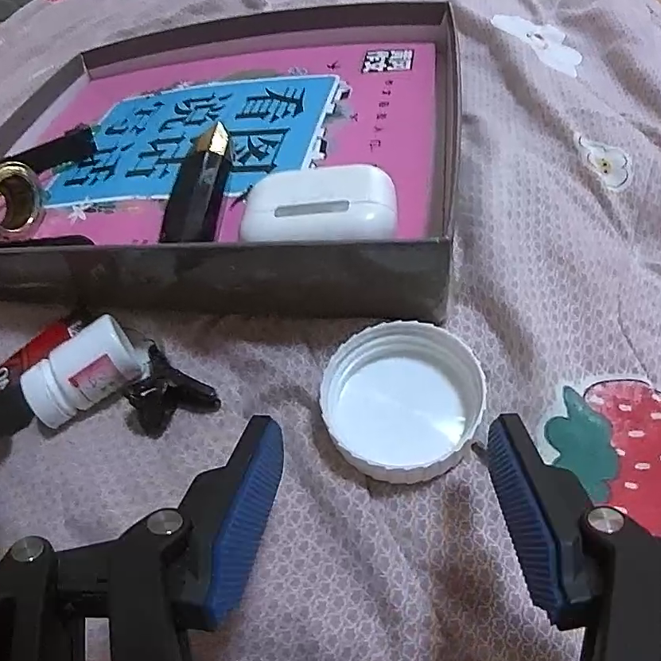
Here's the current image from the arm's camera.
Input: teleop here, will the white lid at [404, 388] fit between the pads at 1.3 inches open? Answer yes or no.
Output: no
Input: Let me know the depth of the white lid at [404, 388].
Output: about 15.6 centimetres
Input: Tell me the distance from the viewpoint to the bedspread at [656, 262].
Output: about 19.2 centimetres
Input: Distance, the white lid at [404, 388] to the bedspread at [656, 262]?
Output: about 12.6 centimetres
